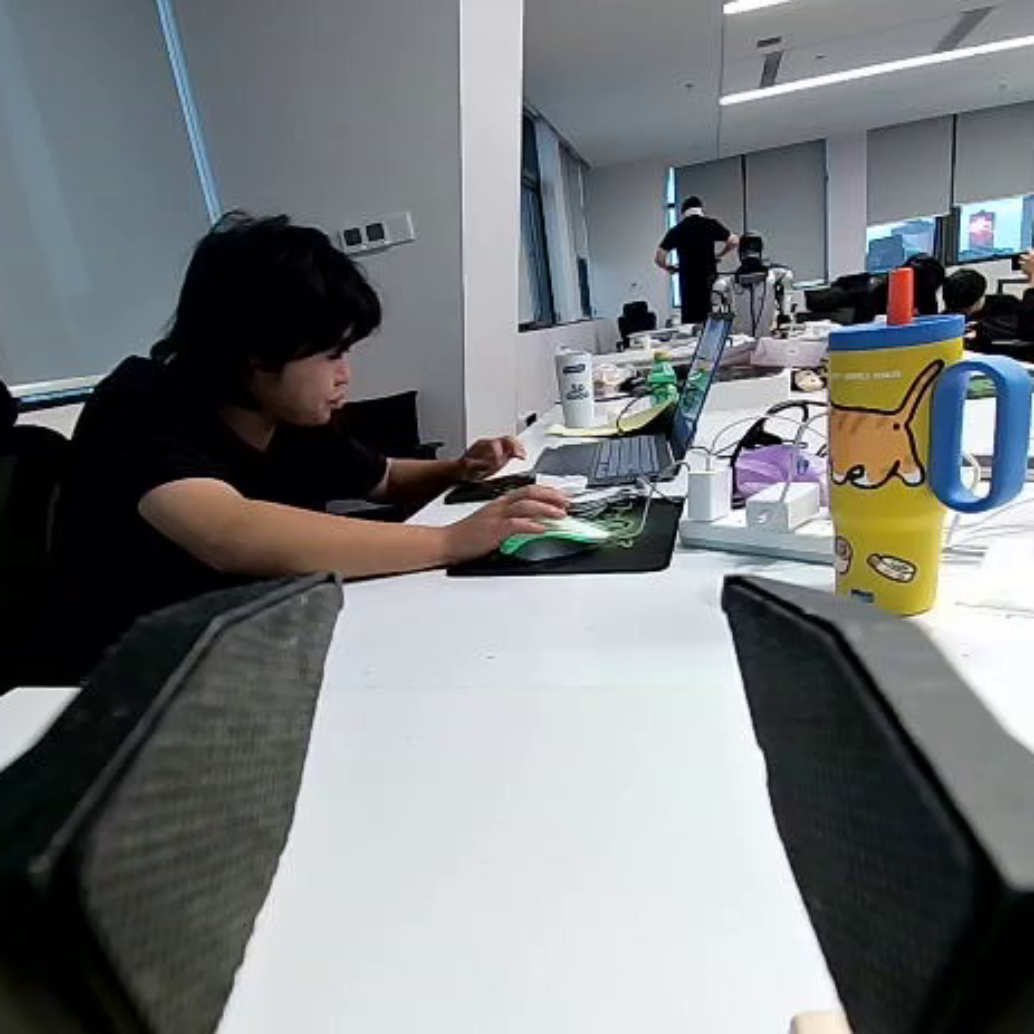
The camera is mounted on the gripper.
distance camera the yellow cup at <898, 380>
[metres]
0.448 m
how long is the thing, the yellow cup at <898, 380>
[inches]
8.2 in
